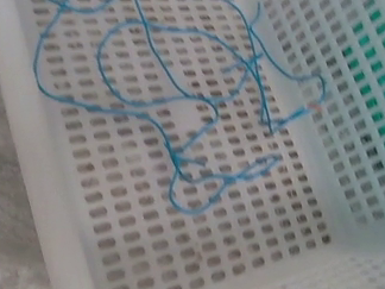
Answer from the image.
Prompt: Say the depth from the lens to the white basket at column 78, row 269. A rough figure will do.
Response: ~159 mm.

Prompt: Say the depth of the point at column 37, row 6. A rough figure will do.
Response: ~311 mm.

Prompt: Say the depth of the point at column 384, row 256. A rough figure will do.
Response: ~307 mm.

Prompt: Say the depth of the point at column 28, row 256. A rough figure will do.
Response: ~253 mm.

